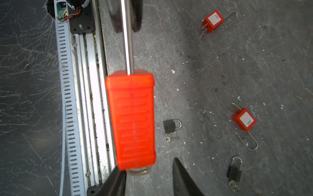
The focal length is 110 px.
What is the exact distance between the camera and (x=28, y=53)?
31.2cm

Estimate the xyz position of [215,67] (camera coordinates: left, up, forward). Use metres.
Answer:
(-0.175, 0.085, 0.349)

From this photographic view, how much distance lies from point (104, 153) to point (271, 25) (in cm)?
61.8

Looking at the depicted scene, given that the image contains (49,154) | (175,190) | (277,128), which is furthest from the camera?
(277,128)

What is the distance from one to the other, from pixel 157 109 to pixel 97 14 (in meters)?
0.334

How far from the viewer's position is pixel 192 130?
328 mm

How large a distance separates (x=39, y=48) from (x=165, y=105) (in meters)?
0.409

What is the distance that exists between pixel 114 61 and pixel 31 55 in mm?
249

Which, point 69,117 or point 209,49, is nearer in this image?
point 69,117

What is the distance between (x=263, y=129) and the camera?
0.342 metres

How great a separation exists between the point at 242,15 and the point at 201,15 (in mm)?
129

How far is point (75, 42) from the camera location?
0.323 metres

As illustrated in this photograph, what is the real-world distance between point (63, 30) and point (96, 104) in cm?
23.4

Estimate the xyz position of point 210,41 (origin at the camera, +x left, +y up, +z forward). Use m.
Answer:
(-0.163, 0.162, 0.355)

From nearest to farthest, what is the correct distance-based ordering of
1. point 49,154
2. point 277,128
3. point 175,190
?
point 175,190 < point 49,154 < point 277,128

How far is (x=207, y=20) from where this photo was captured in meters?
0.337

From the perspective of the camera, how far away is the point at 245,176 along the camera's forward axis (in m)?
0.327

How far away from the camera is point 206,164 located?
32.2cm

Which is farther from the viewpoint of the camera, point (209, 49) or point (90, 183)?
point (209, 49)

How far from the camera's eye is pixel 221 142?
0.331m

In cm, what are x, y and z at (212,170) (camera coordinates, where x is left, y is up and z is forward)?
(-15.5, -18.9, 32.2)

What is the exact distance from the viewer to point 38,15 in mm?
323

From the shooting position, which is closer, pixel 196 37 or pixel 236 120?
pixel 236 120
